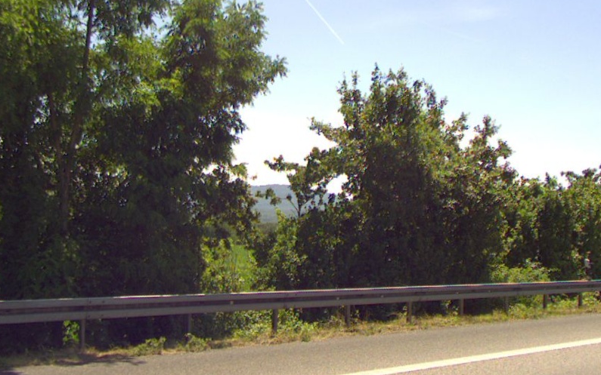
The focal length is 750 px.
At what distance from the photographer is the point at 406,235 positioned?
20.0 m

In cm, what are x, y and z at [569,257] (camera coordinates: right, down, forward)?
(918, 238, 2729)

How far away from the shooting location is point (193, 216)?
54.6 ft

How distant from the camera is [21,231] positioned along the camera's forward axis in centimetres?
1258

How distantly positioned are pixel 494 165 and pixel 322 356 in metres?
13.5

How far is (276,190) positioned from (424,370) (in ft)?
37.9

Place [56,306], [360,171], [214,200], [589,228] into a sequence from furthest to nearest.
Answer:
[589,228]
[360,171]
[214,200]
[56,306]

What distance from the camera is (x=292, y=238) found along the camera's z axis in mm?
18675

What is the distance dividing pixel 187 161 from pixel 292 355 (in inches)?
220

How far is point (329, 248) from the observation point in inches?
795

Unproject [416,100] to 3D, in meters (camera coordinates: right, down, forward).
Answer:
(2.97, -2.15, 20.45)

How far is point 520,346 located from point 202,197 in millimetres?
6138

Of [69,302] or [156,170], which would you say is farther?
[156,170]

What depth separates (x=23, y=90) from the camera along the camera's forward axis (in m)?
12.2

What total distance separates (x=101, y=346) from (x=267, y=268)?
23.9 ft

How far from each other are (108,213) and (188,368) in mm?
5462

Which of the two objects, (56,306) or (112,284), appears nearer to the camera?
(56,306)

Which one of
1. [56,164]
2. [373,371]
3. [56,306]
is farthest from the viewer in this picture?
[56,164]

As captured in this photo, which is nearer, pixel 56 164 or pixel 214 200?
pixel 56 164

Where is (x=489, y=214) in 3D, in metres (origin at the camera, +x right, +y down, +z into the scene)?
(5.39, 0.81, 22.70)

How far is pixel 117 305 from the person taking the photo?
1073 centimetres

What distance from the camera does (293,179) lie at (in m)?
20.3

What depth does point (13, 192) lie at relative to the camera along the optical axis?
12.5 m
